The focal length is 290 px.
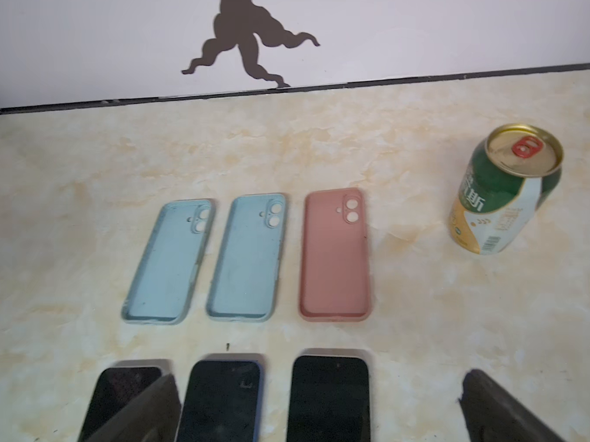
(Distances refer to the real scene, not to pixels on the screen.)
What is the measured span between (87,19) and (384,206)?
0.552 meters

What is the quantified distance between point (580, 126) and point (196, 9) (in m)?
0.570

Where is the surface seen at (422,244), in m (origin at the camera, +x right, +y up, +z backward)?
(0.143, -0.024, -0.310)

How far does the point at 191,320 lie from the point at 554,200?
0.422 meters

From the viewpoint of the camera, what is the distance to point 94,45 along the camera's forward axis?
54.3 cm

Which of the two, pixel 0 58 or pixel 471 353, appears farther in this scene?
pixel 0 58

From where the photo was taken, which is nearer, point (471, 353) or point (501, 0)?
point (471, 353)

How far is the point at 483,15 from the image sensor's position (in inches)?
16.41

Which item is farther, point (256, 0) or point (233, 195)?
point (256, 0)

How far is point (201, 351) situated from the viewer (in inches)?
11.97

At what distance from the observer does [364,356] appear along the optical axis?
0.266 m

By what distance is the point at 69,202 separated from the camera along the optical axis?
466 mm

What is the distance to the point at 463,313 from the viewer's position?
0.869 feet

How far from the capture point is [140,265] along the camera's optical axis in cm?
37.6

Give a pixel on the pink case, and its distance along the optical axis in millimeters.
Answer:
(335, 255), 323 millimeters

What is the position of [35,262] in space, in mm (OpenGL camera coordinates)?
(-337, -52, -416)

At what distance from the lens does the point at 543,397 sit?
0.719ft

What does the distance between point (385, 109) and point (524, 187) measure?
270 millimetres
